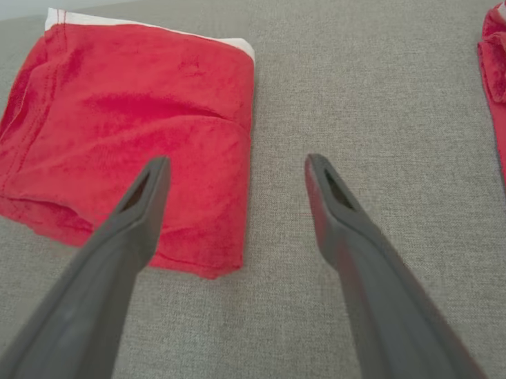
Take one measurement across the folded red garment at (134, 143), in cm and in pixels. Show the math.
Real size: about 16.2 cm
Endpoints: (0, 122), (249, 162)
Size in pixels = sqrt((249 - 0)^2 + (162 - 122)^2) = 252 px
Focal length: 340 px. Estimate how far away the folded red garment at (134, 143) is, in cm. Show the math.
Distance = focal length * real size / size in pixels = 340 * 16.2 / 252 = 21.9 cm
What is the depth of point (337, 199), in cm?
9.5
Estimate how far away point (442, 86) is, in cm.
22.5
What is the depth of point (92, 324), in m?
0.061
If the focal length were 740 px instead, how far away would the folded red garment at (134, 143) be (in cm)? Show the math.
Distance = focal length * real size / size in pixels = 740 * 16.2 / 252 = 47.6 cm
